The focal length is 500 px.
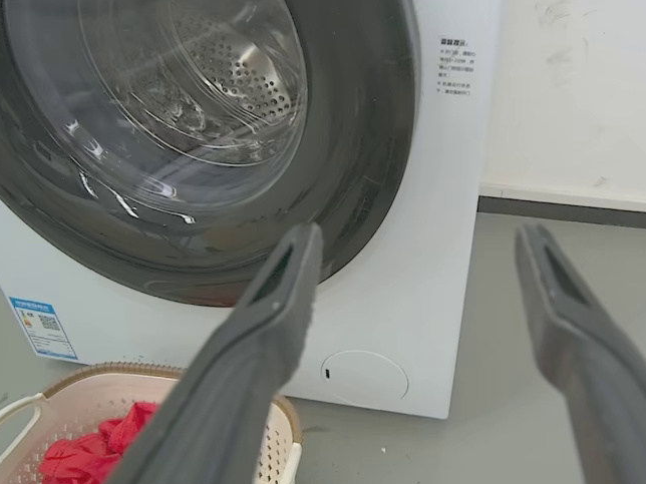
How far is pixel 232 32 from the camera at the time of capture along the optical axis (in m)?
0.492

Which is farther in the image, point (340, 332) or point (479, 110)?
point (340, 332)

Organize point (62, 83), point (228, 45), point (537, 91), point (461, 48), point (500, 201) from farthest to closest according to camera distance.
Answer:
point (500, 201), point (537, 91), point (62, 83), point (228, 45), point (461, 48)

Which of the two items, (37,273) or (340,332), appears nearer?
(340,332)

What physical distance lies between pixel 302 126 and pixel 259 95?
0.108 metres

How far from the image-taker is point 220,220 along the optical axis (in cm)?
52.5

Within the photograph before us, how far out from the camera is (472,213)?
0.468 metres

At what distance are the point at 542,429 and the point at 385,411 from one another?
221mm

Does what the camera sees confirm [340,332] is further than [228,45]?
Yes

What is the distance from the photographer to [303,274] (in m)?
0.100

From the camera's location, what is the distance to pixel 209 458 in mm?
69

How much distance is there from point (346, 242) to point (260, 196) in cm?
10.3

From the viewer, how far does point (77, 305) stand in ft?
2.332

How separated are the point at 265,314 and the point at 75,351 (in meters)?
0.779

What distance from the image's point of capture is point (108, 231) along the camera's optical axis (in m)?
0.574

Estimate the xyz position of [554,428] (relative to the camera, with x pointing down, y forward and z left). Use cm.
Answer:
(26.3, 66.8, -32.1)

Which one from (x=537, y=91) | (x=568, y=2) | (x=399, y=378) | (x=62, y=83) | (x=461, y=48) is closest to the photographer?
(x=461, y=48)

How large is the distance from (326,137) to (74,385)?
1.356 feet

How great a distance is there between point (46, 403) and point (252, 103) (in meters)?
0.391

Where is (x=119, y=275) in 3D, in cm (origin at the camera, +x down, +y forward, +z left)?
(3.5, 59.1, 22.0)

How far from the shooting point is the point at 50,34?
0.536 m

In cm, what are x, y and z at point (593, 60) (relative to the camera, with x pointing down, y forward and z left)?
(-35.1, 87.3, -51.7)

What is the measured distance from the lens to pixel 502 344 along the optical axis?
79.8 cm
